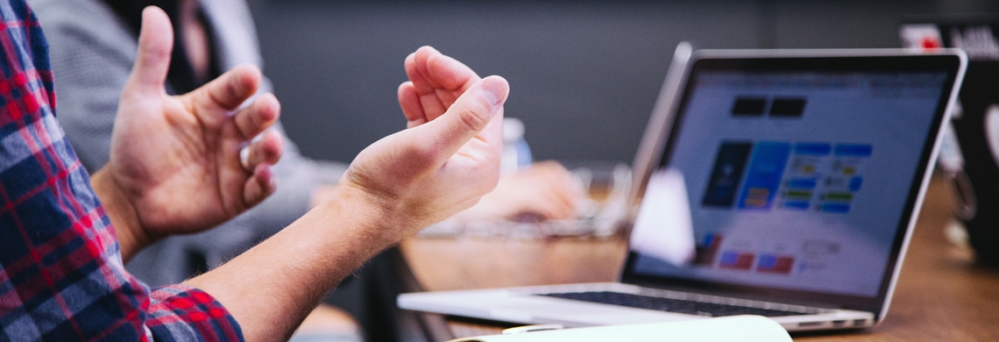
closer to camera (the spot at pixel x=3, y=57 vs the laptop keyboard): the spot at pixel x=3, y=57
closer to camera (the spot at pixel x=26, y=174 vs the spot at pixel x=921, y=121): the spot at pixel x=26, y=174
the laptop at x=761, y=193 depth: 95.1cm
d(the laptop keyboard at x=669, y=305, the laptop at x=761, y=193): 13.6cm
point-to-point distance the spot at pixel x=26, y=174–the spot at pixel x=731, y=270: 54.8cm
